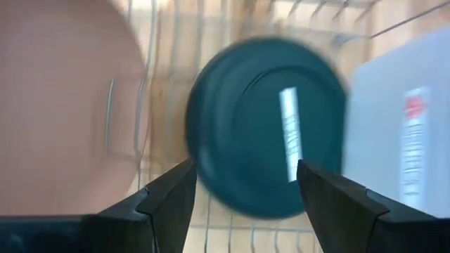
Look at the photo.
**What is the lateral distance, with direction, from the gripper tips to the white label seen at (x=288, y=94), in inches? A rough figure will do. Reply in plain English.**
The left/right displacement of the white label seen at (x=288, y=94) relative to the tool tip is 2in to the right.

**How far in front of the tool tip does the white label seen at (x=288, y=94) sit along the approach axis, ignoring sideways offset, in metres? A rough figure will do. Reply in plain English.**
Looking down the gripper's axis, the fingertips are behind the white label seen at (x=288, y=94) by 0.12m.

